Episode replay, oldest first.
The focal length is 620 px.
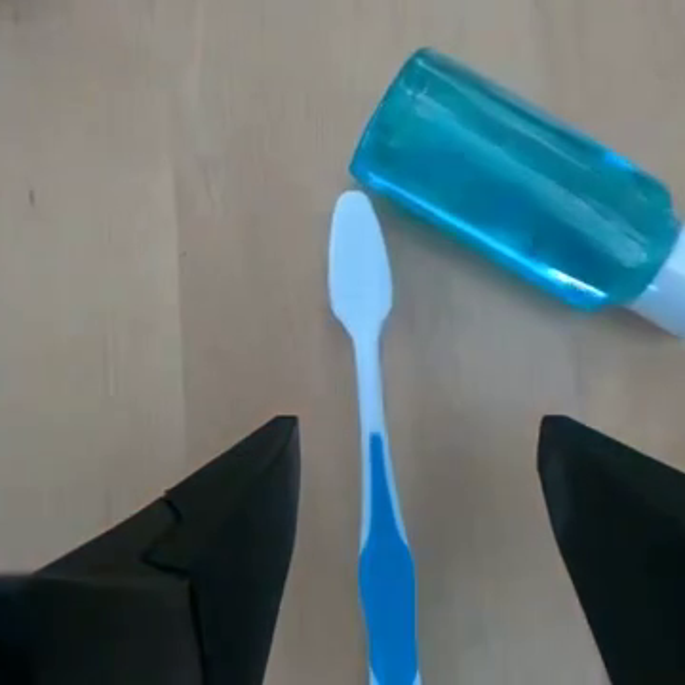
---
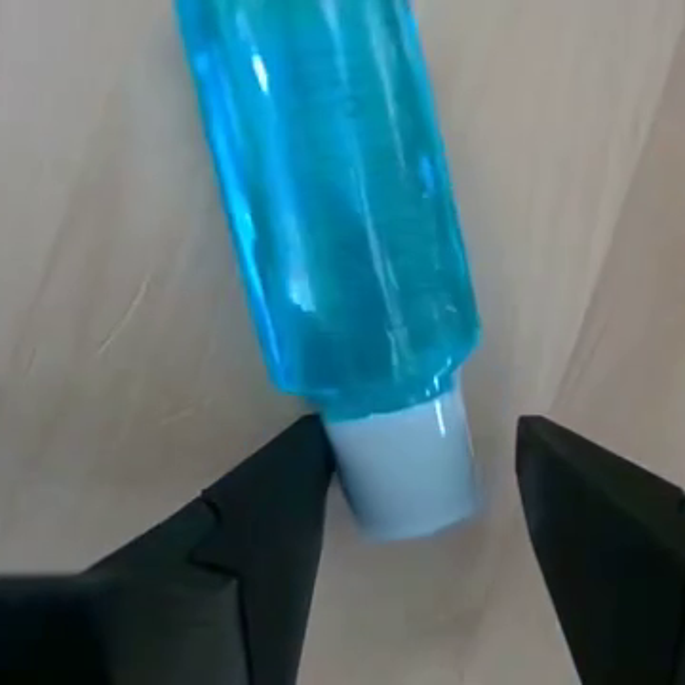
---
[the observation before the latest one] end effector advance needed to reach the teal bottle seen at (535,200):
4cm.
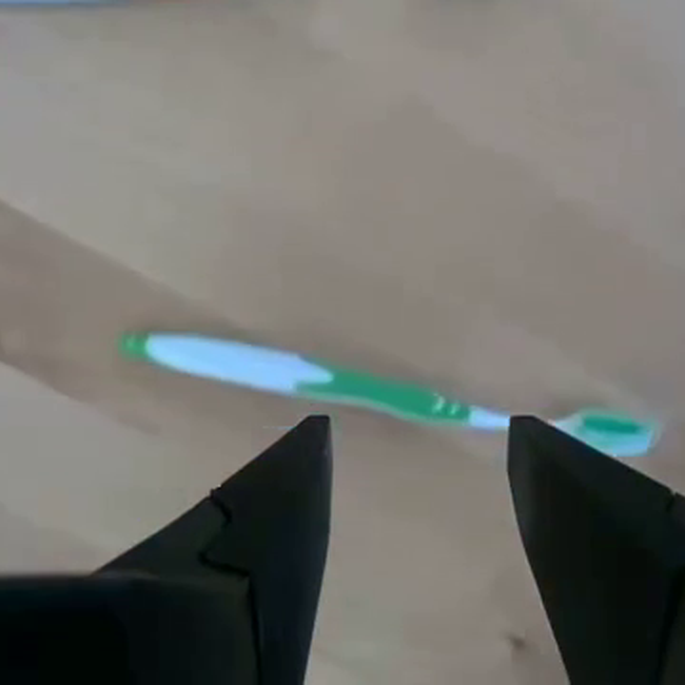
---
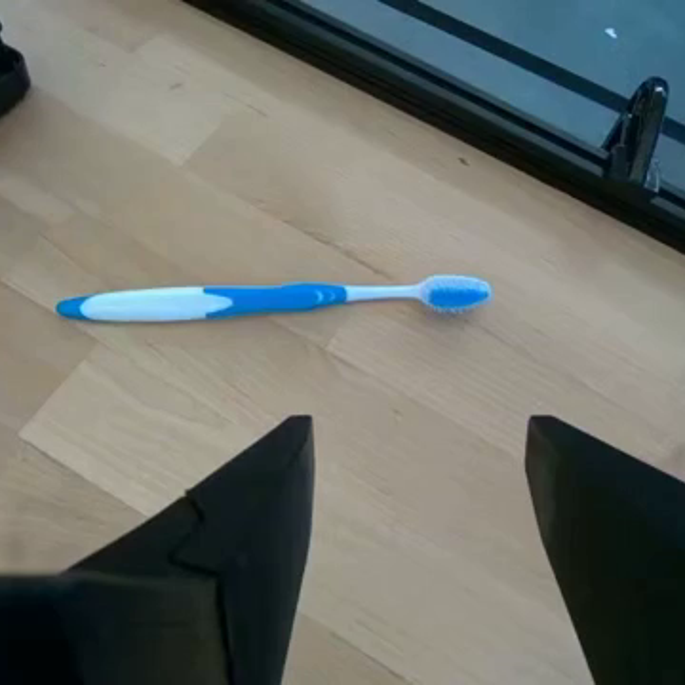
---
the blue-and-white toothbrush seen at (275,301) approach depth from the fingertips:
15cm.
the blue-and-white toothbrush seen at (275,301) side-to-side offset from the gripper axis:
5cm left.
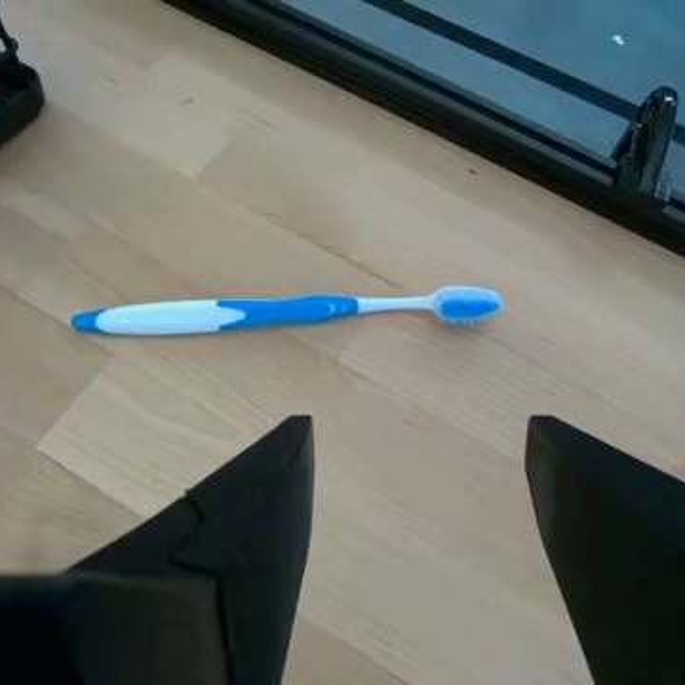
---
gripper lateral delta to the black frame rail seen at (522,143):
7cm right.
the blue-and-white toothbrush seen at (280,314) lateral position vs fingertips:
5cm left.
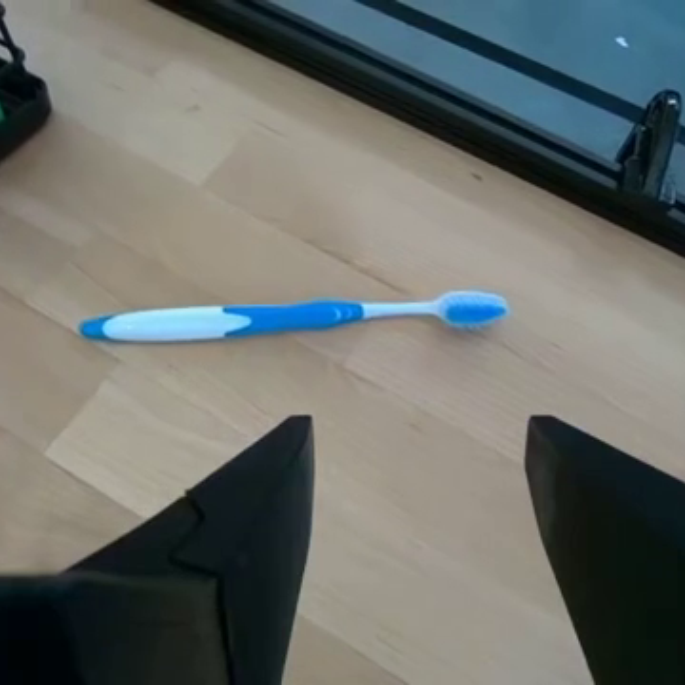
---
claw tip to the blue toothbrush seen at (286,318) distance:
16cm.
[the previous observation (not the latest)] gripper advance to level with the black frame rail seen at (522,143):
24cm.
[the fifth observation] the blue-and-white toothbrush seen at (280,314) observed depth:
26cm.
